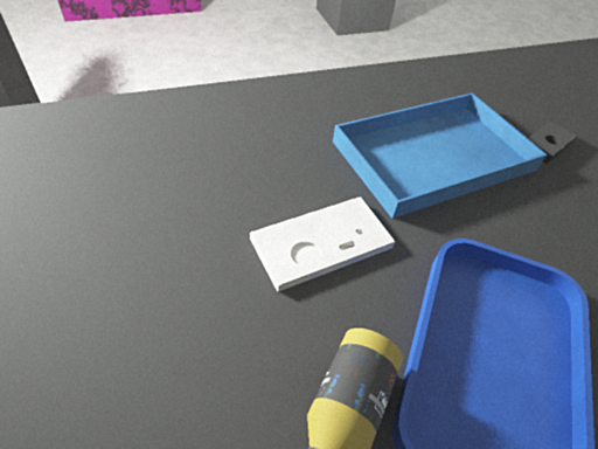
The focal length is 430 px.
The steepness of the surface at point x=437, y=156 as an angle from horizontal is 0°.
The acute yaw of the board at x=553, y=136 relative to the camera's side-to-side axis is 41°.
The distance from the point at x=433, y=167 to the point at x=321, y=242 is 21 cm.
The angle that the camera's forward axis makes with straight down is 41°.
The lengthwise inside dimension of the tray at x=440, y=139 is 23 cm.
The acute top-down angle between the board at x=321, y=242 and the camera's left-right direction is 26°.
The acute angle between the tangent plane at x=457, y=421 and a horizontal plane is 0°.
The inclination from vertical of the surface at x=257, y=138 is 90°.
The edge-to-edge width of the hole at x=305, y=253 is 3 cm.
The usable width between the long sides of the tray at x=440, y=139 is 14 cm.
